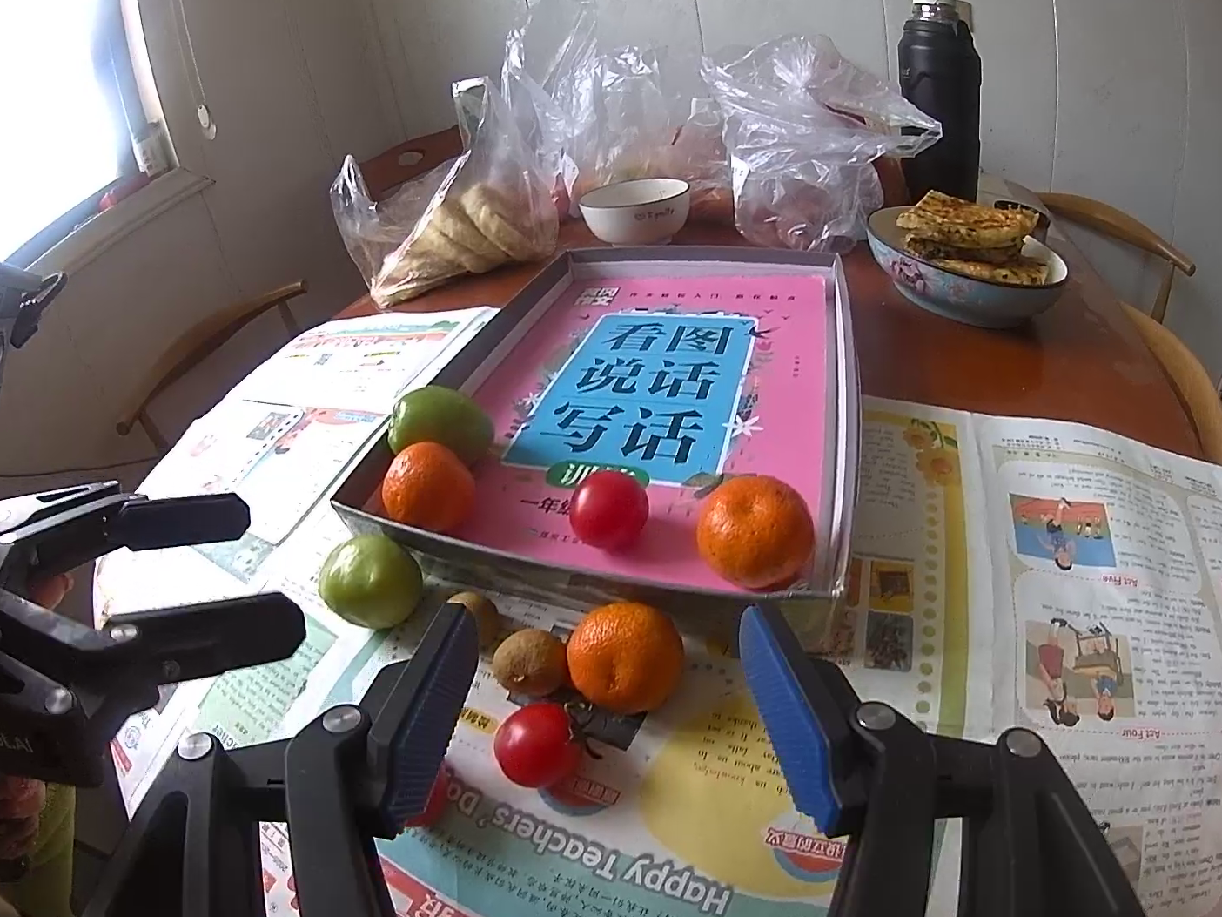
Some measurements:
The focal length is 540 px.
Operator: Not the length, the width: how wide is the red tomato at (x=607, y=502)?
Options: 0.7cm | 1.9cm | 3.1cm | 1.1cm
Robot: 3.1cm
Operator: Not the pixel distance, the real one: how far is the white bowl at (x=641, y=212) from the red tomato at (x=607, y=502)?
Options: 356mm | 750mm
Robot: 356mm
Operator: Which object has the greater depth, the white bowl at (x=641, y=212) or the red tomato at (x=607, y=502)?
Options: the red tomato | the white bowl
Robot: the white bowl
